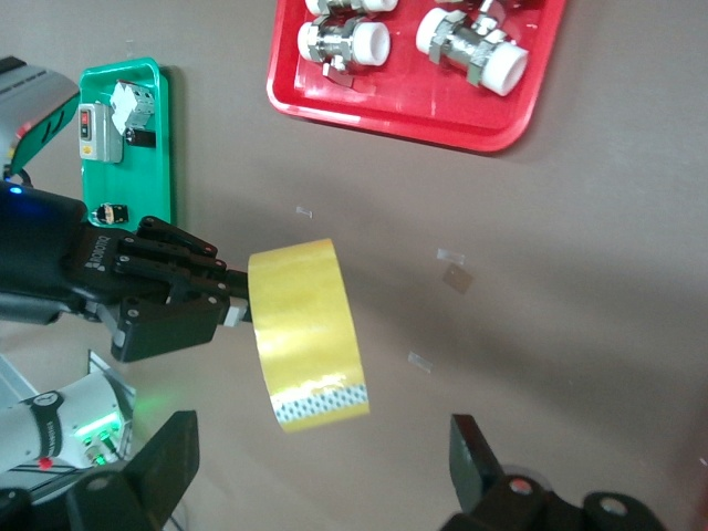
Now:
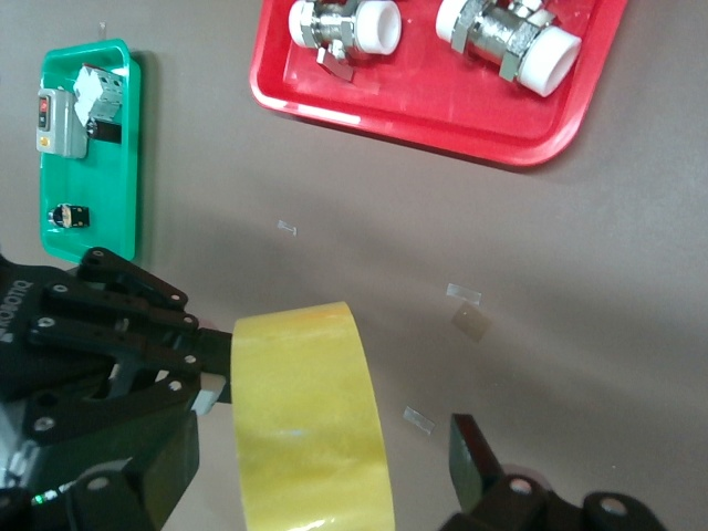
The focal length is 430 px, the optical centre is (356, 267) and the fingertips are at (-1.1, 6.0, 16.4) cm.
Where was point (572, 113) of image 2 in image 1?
[524, 108]
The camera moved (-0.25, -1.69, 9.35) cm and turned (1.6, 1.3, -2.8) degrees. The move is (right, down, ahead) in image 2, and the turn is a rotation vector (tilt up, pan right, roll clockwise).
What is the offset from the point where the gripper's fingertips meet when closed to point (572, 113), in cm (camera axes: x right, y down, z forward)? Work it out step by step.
Match in image 1: (524, 108)
Lens distortion: small
Without the rotation = (524, 108) rotated by (-1.6, -1.3, 2.8) degrees = (518, 131)
Shift in x = 518 - 572 = -54 px
Pixels from centre = 518 - 356 = 162 px
Depth = (focal length * move right - pixels from centre * move ahead) / shift = (430 * (-0.25) - 162 * 9.35) / (-54) = (-107.5 - 1514.7) / (-54) = -1622.2 / (-54) = 30.0 cm
Right of the camera: about 15.2 cm
Down from the camera: about -10.9 cm
From the fingertips = (right, down, depth) - fingertips = (15.2, -10.9, 30.0) - (-1.1, 6.0, 16.4) = (16.3, -16.9, 13.6) cm
Between the fingers? no
